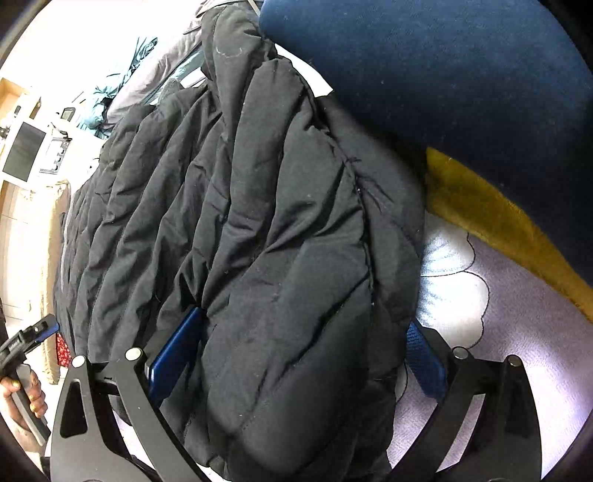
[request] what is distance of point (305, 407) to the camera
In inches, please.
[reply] Roughly 2.4in.
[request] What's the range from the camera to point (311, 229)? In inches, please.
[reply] Maybe 3.4in.
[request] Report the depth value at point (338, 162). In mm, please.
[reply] Maybe 89mm.
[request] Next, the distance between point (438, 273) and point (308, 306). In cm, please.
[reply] About 7.9cm, straight-line.
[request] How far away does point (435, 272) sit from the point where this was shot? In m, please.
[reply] Depth: 0.106m.
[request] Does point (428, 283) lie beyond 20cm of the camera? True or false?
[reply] False.
